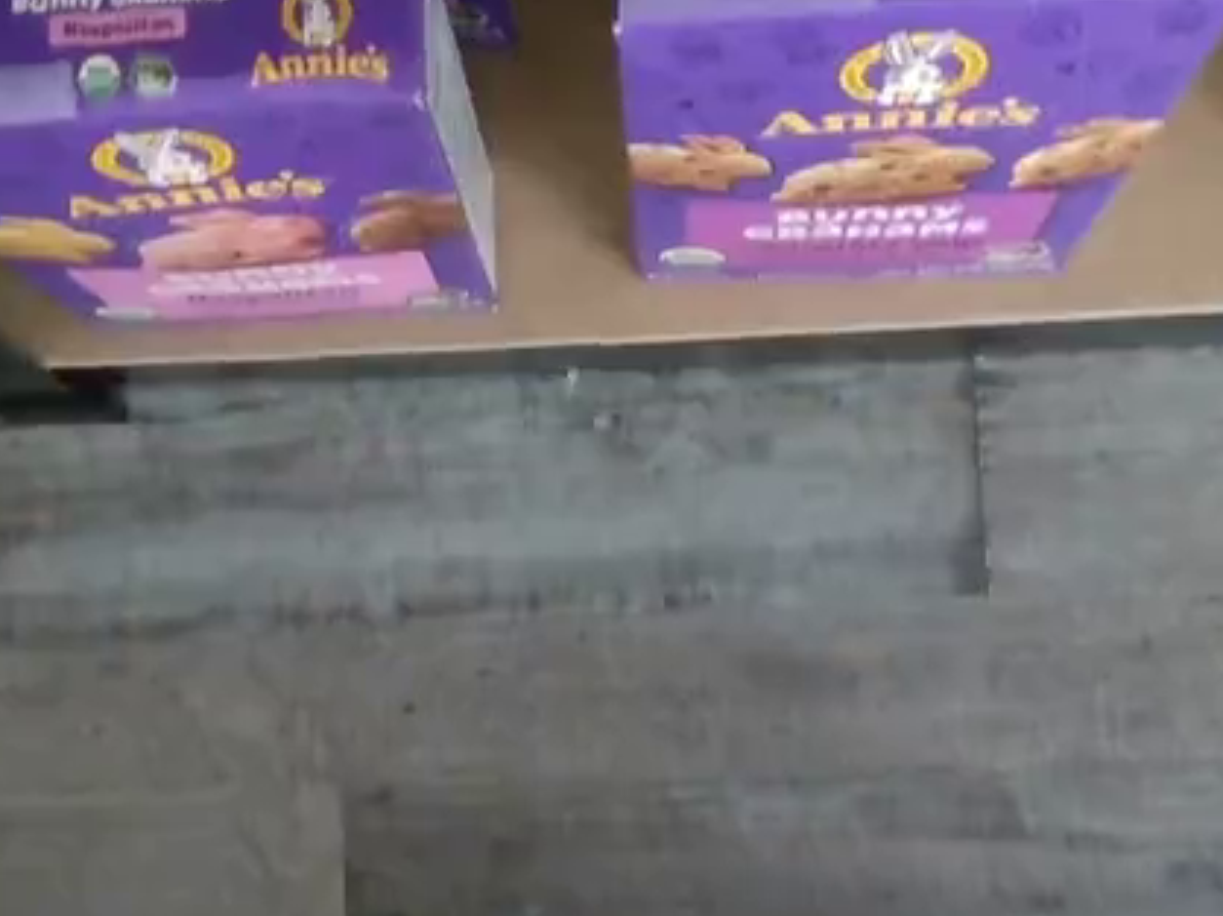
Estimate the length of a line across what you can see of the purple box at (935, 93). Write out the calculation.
Physical size ~ 13.7 cm
Edges: (624, 93), (1183, 93)
Apparent size = 1183 - 624 = 559 px
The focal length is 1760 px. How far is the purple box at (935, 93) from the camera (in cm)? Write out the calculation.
Depth = focal length * physical size / apparent size = 1760 * 13.7 / 559 = 43.1 cm
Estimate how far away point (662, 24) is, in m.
0.40
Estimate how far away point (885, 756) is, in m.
0.64
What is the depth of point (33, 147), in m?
0.42
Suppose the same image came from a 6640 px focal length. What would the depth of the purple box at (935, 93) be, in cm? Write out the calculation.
Depth = focal length * physical size / apparent size = 6640 * 13.7 / 559 = 162.7 cm
